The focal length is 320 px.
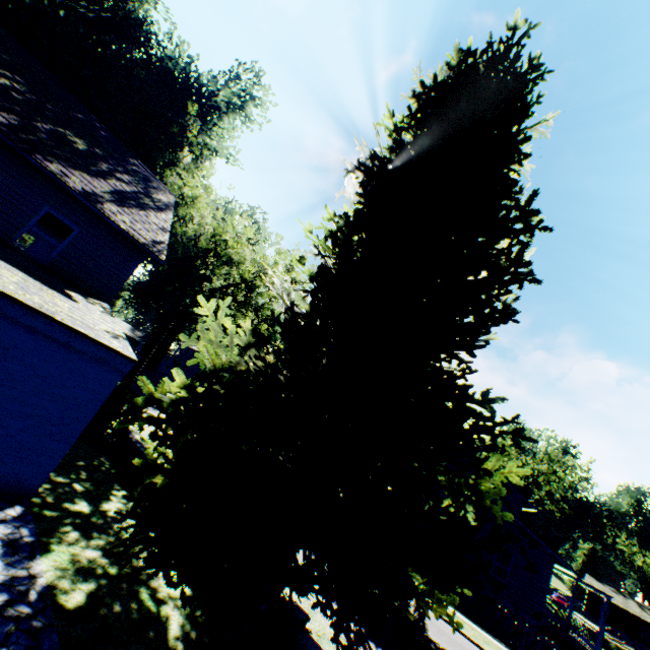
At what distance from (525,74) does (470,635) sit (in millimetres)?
19925

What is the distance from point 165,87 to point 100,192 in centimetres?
1884

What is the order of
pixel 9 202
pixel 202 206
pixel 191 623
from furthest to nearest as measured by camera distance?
1. pixel 202 206
2. pixel 9 202
3. pixel 191 623

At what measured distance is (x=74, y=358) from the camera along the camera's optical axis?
23.5 ft

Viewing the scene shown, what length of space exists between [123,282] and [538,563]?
28003 millimetres

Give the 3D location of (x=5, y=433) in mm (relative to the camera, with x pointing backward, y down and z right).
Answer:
(-6520, 2170, -6407)

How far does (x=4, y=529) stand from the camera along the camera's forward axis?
5730 millimetres

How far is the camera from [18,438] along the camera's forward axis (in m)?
6.68

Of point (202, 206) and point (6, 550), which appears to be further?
point (202, 206)

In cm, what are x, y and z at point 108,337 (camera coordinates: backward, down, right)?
(-798, 31, -532)

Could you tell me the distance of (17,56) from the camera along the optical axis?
12.1 meters

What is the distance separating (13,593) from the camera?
4672 mm

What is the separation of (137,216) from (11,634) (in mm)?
12456

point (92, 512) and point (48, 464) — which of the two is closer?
point (48, 464)

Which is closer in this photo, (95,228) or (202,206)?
(95,228)

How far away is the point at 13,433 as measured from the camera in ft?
21.7

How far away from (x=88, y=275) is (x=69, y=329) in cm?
535

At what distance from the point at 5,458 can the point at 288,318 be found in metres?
6.45

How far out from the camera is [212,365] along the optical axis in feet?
14.5

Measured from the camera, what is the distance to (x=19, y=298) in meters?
6.34

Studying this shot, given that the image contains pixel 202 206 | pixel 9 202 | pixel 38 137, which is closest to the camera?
pixel 9 202

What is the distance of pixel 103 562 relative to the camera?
6273 mm

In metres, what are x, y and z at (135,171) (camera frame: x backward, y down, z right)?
(-15.16, -7.18, -8.84)
